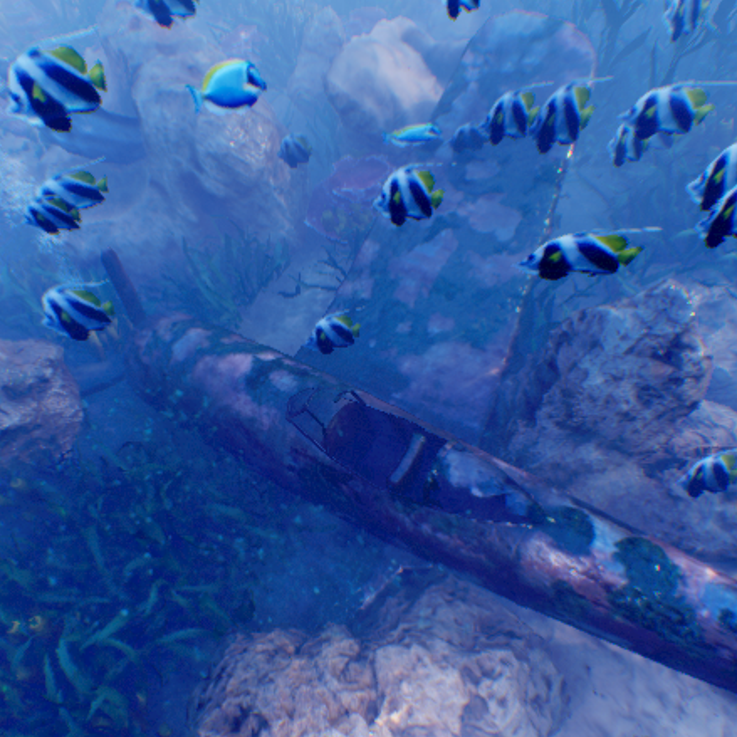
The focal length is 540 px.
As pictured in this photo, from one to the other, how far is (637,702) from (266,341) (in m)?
6.13

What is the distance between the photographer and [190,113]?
8.68 m

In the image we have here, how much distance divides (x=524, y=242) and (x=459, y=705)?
5390mm

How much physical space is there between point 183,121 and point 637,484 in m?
8.11

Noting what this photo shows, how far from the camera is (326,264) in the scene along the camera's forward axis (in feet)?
29.1

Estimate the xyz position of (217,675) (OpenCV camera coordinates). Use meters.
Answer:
(-1.31, 2.66, 4.27)

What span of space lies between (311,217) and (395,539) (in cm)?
626

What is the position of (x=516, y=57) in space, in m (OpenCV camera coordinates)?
(1.94, -4.16, 8.13)

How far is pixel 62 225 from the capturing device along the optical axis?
13.9 ft

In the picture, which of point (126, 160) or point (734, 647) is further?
point (126, 160)

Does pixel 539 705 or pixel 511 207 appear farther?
pixel 511 207

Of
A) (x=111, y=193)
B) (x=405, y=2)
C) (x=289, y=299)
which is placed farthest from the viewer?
(x=405, y=2)

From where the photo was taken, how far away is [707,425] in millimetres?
6905

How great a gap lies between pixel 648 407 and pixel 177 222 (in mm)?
7710

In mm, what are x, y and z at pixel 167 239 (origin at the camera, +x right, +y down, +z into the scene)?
(-3592, -2242, 9454)

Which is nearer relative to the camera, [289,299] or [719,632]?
[719,632]

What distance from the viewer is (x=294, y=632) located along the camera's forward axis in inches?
195

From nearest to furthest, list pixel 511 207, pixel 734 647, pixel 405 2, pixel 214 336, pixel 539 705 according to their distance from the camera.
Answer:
1. pixel 734 647
2. pixel 539 705
3. pixel 214 336
4. pixel 511 207
5. pixel 405 2

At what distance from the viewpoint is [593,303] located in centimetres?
852

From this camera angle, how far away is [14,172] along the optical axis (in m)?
10.9

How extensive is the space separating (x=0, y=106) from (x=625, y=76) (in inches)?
498

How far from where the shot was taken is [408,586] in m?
5.59

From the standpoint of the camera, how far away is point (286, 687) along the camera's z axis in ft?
13.0
